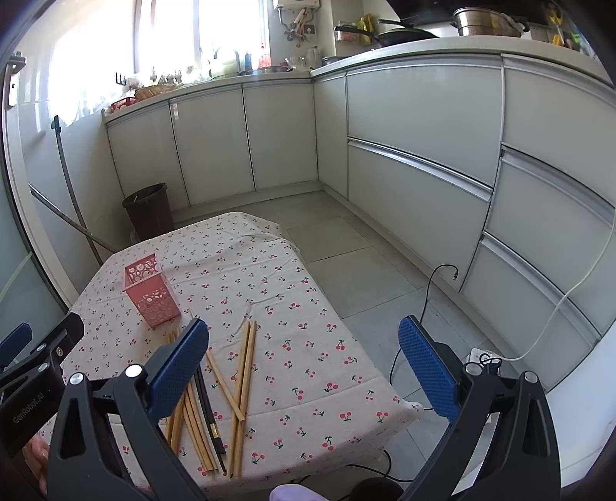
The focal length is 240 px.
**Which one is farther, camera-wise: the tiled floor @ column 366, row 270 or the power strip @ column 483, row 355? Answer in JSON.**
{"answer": "tiled floor"}

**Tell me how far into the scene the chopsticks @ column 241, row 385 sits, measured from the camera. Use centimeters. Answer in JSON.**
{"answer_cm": 27.0}

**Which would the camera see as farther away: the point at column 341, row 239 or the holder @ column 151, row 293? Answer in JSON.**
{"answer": "point at column 341, row 239"}

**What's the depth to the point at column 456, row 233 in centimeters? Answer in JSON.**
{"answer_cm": 56.8}

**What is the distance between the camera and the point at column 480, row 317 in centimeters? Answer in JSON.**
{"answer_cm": 55.4}

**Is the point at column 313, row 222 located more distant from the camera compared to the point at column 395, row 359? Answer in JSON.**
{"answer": true}

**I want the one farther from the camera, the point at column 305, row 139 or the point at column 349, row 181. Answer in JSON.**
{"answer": "point at column 305, row 139"}

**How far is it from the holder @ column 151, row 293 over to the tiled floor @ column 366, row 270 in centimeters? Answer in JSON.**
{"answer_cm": 71.7}

